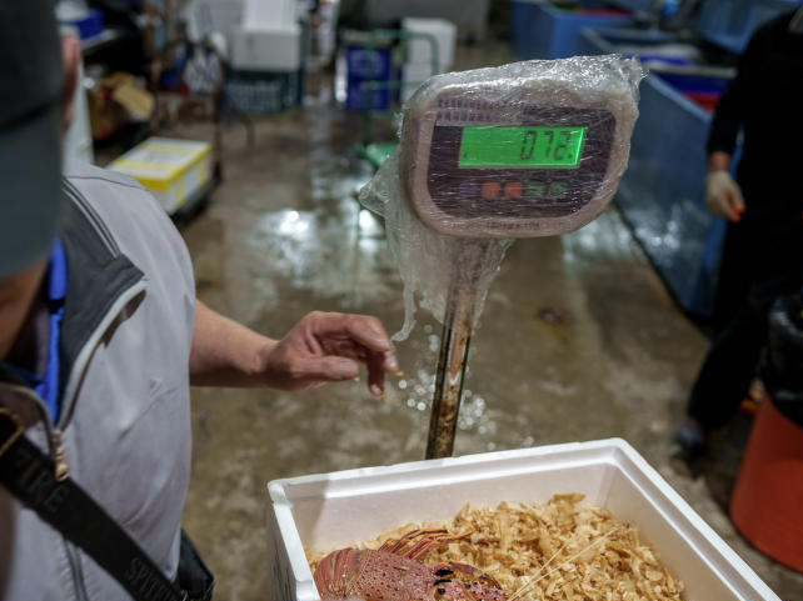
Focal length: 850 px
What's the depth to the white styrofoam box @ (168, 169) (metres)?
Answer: Its depth is about 3.01 m.
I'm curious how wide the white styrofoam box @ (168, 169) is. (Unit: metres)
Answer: Maybe 0.36 m.
